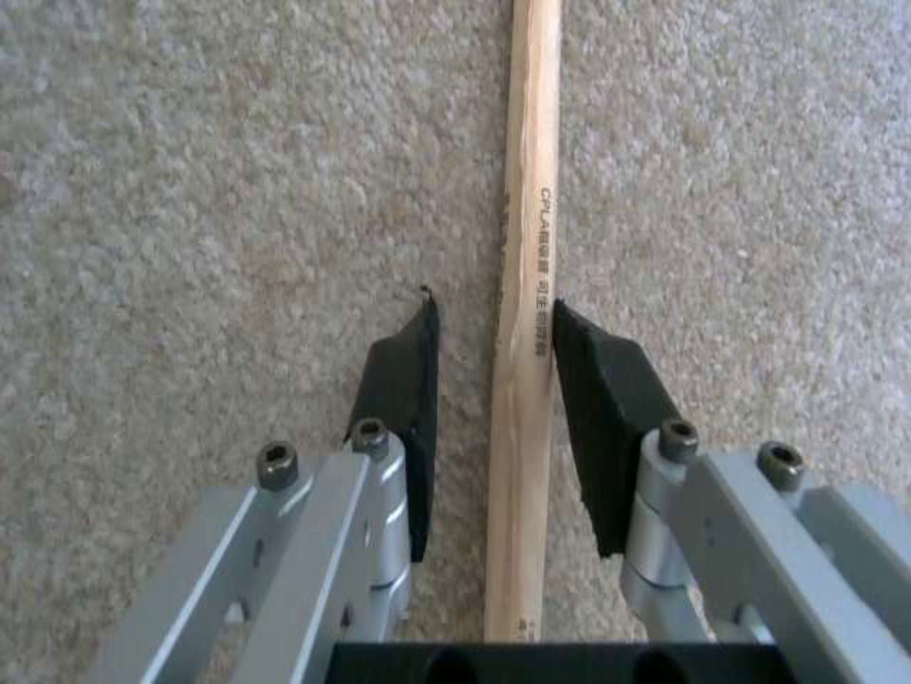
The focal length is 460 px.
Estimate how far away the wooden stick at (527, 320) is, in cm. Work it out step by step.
True span ≈ 1.4 cm
Endpoints: (499, 319), (551, 321)
Span in the image = √((551 - 499)² + (321 - 319)²) = 52 px
Distance = focal length · true span / span in the image = 460 · 1.4 / 52 = 12.4 cm
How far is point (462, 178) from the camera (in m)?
0.133
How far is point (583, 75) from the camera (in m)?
0.150
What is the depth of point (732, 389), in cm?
15.0
